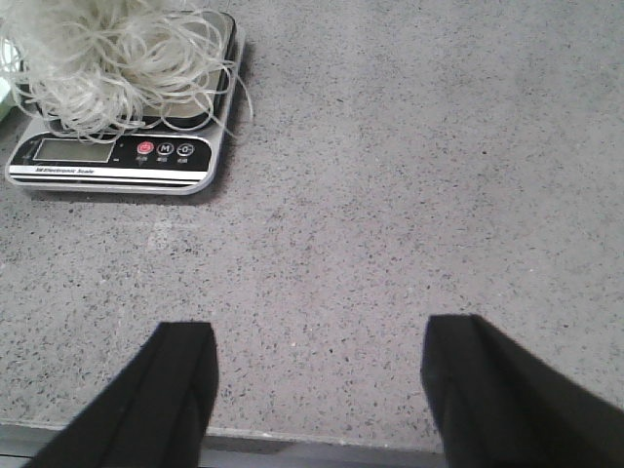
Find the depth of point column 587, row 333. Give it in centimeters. Close to 28.5 centimeters.
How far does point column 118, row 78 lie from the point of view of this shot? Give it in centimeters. 34.5 centimeters or so.
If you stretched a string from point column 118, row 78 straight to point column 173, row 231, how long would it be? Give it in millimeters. Roughly 118 millimeters in a straight line.
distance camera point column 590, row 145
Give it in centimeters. Somewhere near 37.9 centimeters.
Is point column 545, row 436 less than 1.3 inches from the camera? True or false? false
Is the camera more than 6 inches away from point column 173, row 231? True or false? true
